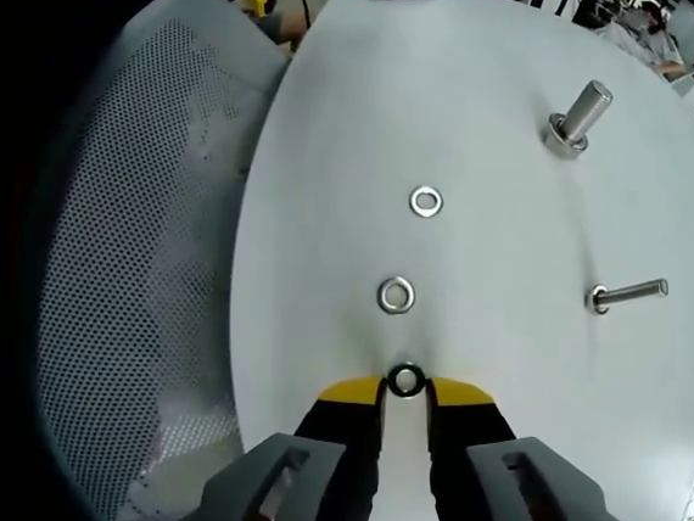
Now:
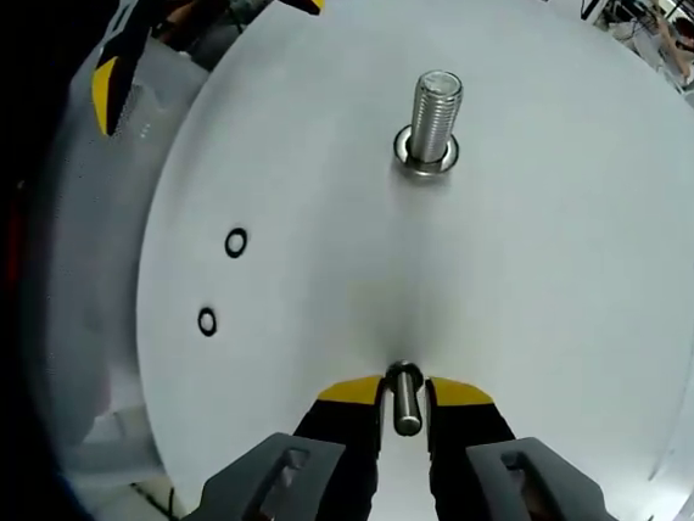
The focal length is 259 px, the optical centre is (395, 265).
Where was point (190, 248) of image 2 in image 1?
[344, 216]
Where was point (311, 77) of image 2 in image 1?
[433, 65]
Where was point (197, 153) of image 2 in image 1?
[319, 120]
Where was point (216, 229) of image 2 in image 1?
[385, 191]
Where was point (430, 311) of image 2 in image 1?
[597, 250]
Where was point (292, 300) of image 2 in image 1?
[504, 253]
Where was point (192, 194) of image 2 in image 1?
[329, 158]
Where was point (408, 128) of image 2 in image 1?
[550, 115]
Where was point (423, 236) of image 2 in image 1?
[578, 196]
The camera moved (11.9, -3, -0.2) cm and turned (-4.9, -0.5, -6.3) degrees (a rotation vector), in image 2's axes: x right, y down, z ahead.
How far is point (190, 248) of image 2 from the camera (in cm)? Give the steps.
In image 1: (344, 216)
Lens distortion: too large to triangulate
Estimated depth: about 13.8 cm
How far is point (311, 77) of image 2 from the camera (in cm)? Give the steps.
In image 1: (433, 65)
Lens distortion: too large to triangulate
Estimated depth: about 15.6 cm
